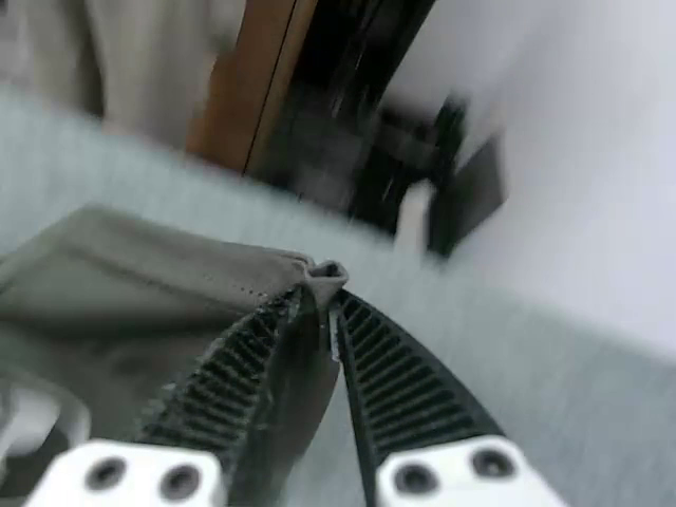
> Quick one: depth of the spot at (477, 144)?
Estimated at 1.440 metres.
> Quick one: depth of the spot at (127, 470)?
Estimated at 0.074 metres.
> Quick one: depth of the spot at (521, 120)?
Estimated at 1.204 metres.
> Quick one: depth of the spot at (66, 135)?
Estimated at 0.433 metres.
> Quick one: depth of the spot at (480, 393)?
Estimated at 0.413 metres.
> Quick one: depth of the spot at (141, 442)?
Estimated at 0.083 metres.
